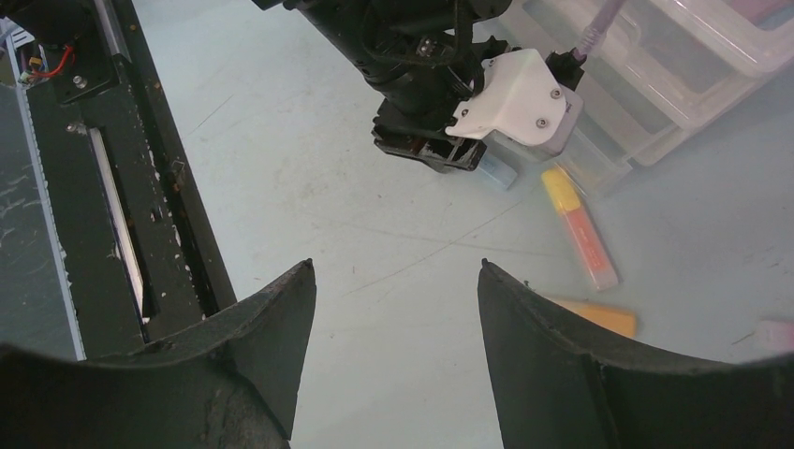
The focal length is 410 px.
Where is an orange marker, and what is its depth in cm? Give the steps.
Pixel: (561, 189)
Opposite edges: (550, 169), (610, 287)
Size in the image = sqrt((610 - 550)^2 + (287 - 169)^2) = 132 px
Physical size ≈ 11.7 cm
Distance from the camera = focal length * physical size / size in the image = 410 * 11.7 / 132 = 36.3 cm
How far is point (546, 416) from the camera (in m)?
0.082
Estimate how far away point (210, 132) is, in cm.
43.7
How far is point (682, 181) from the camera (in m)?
0.372
